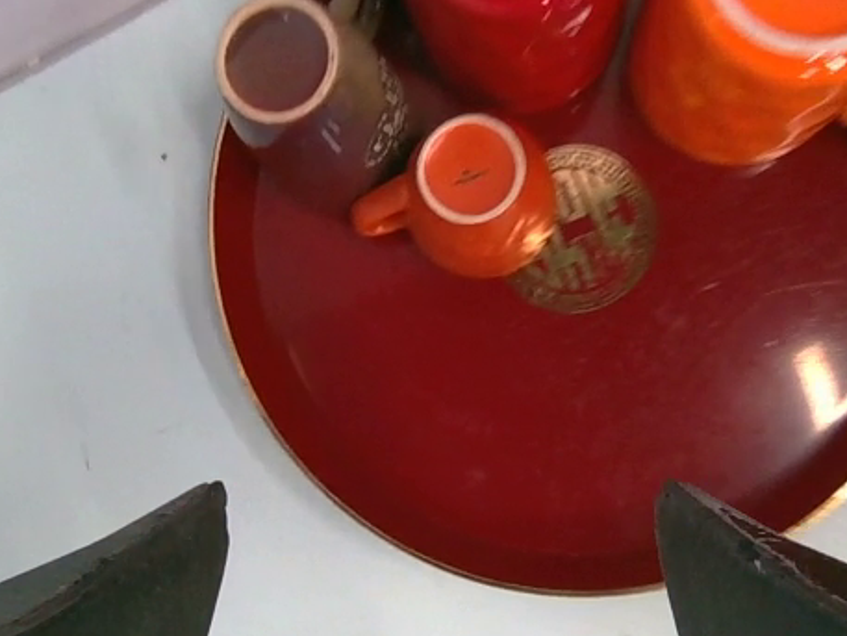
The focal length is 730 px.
Say the large orange mug at 770,56 is blown leftward. Does it drift toward the middle or the edge of the image?
(a) the middle (b) the edge
Answer: (a) the middle
Suppose a light puff of air blows the large orange mug at 770,56 slightly toward the camera's left. Do the large orange mug at 770,56 and the small orange cup at 475,186 end up closer together or further apart?
(a) closer together (b) further apart
Answer: (a) closer together
If the arm picks up the small orange cup at 475,186 and sets it down on the brown cup at 306,93, is its sideways motion in the image rightward?
(a) no (b) yes
Answer: (a) no
Reading the scene left to right like a line of text, which comes first, the brown cup at 306,93 or the red mug at 516,28?
(a) the red mug (b) the brown cup
Answer: (b) the brown cup
